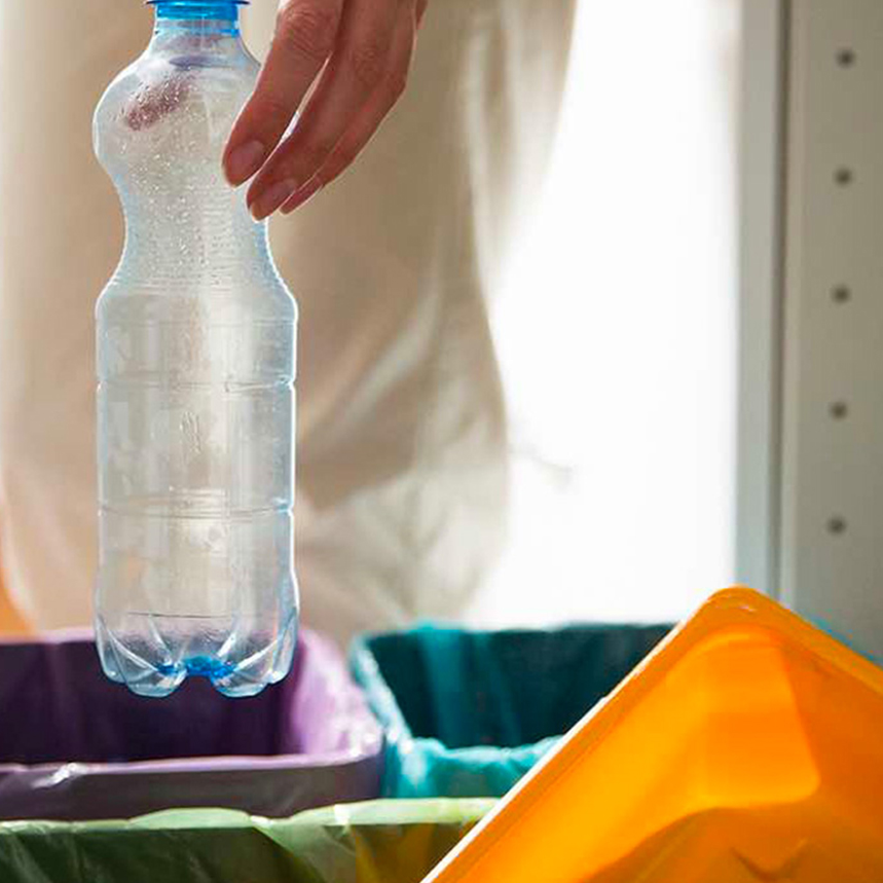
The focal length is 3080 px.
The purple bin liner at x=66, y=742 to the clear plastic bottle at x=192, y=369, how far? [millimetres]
212 mm
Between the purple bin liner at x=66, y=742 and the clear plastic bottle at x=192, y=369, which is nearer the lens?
the clear plastic bottle
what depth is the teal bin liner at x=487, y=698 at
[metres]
1.11 m
